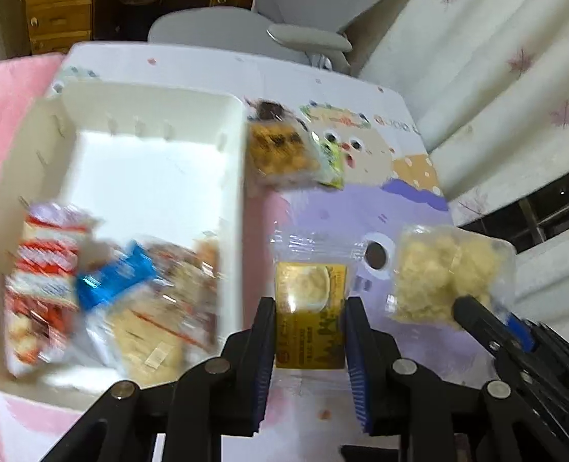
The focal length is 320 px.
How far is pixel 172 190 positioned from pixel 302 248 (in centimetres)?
26.4

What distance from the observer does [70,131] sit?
32.4cm

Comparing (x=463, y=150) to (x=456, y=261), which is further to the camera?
(x=463, y=150)

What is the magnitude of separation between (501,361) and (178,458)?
170mm

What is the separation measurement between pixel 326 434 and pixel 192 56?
57.5 centimetres

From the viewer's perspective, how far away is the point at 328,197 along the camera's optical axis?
423 mm

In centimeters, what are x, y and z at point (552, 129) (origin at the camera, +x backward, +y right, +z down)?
(-32.6, 39.9, -15.3)

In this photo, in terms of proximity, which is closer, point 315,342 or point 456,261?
point 315,342

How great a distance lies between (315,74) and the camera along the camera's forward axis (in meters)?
0.538

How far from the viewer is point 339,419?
0.304 m

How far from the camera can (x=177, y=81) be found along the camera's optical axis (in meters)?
0.423

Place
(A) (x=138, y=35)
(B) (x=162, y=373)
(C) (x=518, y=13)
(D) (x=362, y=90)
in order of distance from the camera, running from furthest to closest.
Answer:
(A) (x=138, y=35)
(D) (x=362, y=90)
(C) (x=518, y=13)
(B) (x=162, y=373)

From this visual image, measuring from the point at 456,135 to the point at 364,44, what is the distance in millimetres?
407

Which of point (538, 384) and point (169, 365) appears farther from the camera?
point (169, 365)

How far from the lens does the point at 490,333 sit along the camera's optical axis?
15.0cm

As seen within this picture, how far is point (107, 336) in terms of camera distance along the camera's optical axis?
22.6 cm

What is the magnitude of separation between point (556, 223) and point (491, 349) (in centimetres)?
59.0

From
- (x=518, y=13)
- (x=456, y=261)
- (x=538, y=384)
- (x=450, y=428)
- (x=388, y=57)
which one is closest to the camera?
(x=450, y=428)

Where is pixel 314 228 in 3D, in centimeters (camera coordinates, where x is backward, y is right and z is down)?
(-39.5, 3.7, -0.3)

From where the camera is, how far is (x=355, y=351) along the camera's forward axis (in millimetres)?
89

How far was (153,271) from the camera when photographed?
0.266 meters

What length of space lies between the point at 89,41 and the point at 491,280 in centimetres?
153.3

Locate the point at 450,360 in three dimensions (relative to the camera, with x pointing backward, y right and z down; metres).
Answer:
(-0.381, 0.235, 0.188)
